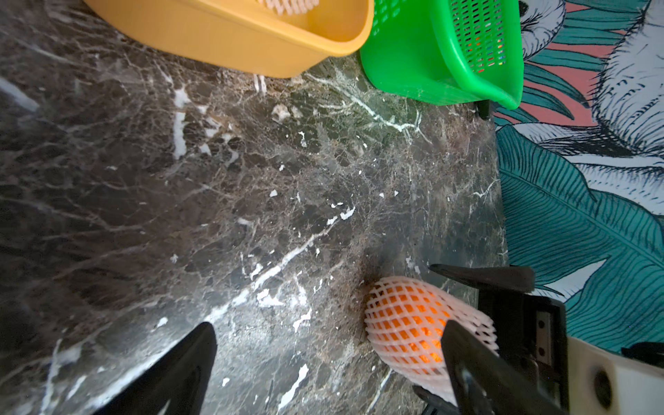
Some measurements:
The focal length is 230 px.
The up/down offset of the green basket at pixel 455,61 from the tool axis, in the gripper frame, is 9.6cm up.
To grasp the green basket at pixel 455,61, the jaws have to slide right.
Relative to the jaws and in their own frame, the yellow tub at pixel 231,33 is 4.4cm to the left, 10.4cm up and 6.7cm forward.
Counting only the direction the gripper points, the green basket at pixel 455,61 is ahead of the jaw tips by 12.7cm.
